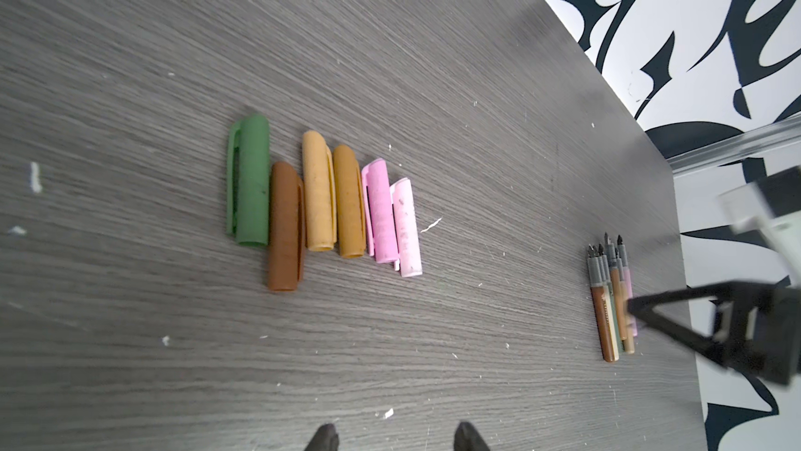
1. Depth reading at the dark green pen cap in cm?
approx. 14.4 cm
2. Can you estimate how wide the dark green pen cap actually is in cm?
approx. 1.9 cm
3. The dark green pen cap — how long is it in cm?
approx. 5.7 cm
